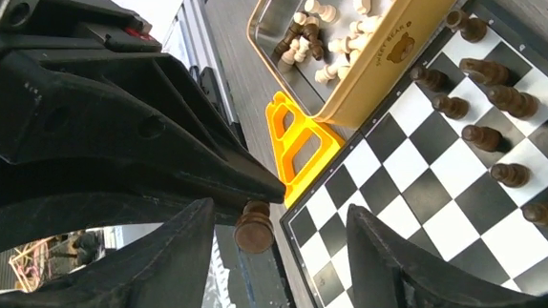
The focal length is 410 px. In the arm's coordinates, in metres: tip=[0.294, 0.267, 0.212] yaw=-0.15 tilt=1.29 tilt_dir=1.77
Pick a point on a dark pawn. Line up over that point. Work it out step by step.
Dark pawn: at (451, 105)
Where the gripper would land: (277, 209)
Error right in the image ~ -0.017 m, after correcting for the viewing angle (in raw pixels, the point is right of the landing spot)
Error up in the image ~ 0.090 m
Image right, in the arm's axes = (cos(yaw), sin(yaw)) = (cos(-0.15), sin(-0.15)) = (0.989, -0.149)
Image up, in the arm's axes = (-sin(yaw), cos(yaw)) = (0.149, 0.989)
Move = error right * image right + error up * image up = -0.017 * (0.989, -0.149) + 0.090 * (0.149, 0.989) = (-0.003, 0.092) m
New position = tip + move = (0.294, 0.267) + (-0.003, 0.092) = (0.291, 0.359) m
Distance to move = sqrt((-0.003)**2 + 0.092**2) = 0.092 m
Already lined up (within 0.02 m)? 0.092 >= 0.02, so no
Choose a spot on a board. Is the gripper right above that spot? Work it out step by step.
Board: at (406, 171)
Where the gripper would land: (277, 209)
Error right in the image ~ -0.068 m, after correcting for the viewing angle (in raw pixels, the point is right of the landing spot)
Error up in the image ~ 0.053 m
Image right, in the arm's axes = (cos(yaw), sin(yaw)) = (cos(-0.15), sin(-0.15)) = (0.989, -0.149)
Image up, in the arm's axes = (-sin(yaw), cos(yaw)) = (0.149, 0.989)
Move = error right * image right + error up * image up = -0.068 * (0.989, -0.149) + 0.053 * (0.149, 0.989) = (-0.059, 0.063) m
New position = tip + move = (0.294, 0.267) + (-0.059, 0.063) = (0.235, 0.330) m
Distance to move = sqrt((-0.059)**2 + 0.063**2) = 0.086 m
Lined up (within 0.02 m)? 0.086 >= 0.02, so no
